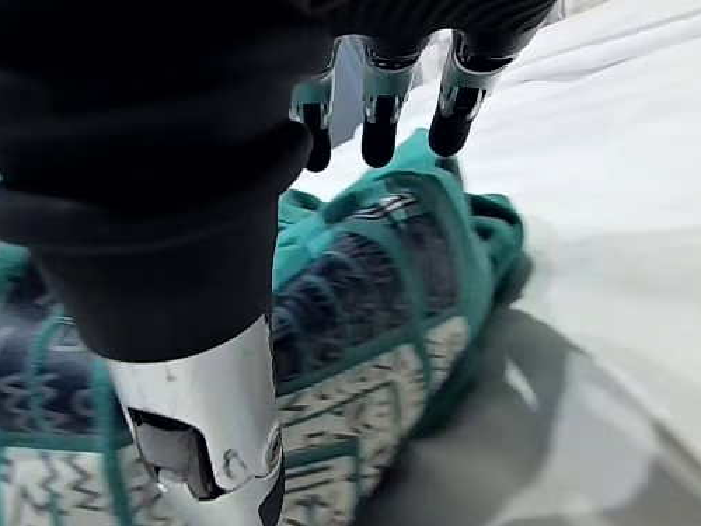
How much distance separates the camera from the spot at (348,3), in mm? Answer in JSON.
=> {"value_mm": 78}
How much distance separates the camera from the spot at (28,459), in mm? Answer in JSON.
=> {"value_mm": 95}
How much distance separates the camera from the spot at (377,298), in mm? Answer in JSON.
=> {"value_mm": 131}
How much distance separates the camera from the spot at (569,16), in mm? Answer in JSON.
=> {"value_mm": 655}
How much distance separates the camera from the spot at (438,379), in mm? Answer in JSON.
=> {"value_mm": 141}
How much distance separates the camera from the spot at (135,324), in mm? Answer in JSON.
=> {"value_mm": 62}
